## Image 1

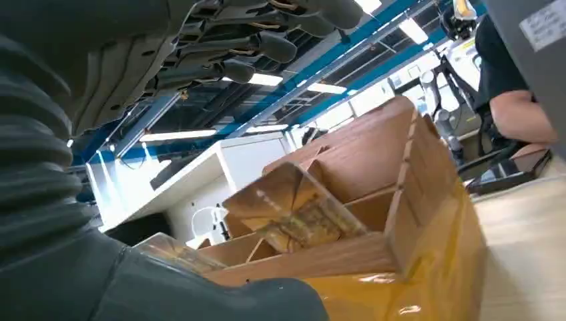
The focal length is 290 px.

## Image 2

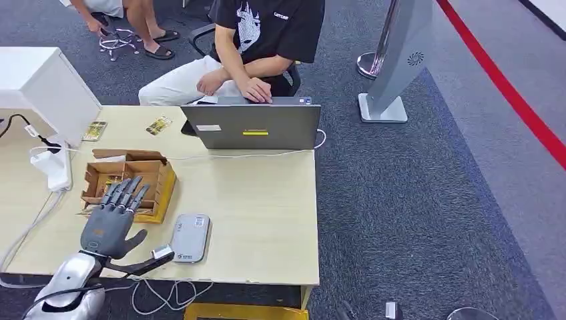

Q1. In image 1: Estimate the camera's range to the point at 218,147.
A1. 22.4 in

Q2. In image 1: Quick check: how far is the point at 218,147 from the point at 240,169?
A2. 2.4 in

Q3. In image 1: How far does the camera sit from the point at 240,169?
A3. 22.7 in

